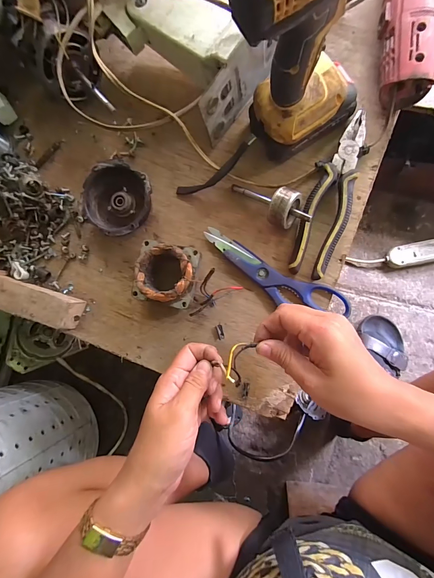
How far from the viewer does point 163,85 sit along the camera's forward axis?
0.401 metres

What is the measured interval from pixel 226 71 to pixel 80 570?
0.445 metres

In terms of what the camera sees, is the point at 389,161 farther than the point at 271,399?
Yes

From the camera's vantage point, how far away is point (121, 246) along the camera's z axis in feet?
1.296

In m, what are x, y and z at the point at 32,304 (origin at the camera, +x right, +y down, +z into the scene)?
(-0.229, 0.020, 0.372)

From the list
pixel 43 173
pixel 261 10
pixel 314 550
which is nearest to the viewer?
pixel 261 10

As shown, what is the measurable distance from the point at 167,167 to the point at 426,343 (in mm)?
631

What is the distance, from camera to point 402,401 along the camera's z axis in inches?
8.19

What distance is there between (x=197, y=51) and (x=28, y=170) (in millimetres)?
257

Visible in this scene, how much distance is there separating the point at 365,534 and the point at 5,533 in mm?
350

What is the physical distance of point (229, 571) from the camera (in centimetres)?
33.2

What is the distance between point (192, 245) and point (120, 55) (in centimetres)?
29.1

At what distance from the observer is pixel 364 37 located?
14.13 inches

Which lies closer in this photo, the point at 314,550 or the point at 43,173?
the point at 314,550

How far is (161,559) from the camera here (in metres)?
0.304

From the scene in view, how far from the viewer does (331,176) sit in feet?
1.090

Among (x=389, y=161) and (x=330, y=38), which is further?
(x=389, y=161)

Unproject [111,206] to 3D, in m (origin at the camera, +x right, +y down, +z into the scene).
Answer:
(-0.138, -0.108, 0.393)

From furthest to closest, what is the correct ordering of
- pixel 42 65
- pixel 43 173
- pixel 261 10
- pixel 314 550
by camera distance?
1. pixel 43 173
2. pixel 42 65
3. pixel 314 550
4. pixel 261 10

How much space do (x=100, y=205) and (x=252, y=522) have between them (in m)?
0.495

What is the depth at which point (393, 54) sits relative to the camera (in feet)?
1.009

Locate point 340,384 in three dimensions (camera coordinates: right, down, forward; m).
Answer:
(0.095, 0.074, 0.216)

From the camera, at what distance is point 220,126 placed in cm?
35.9
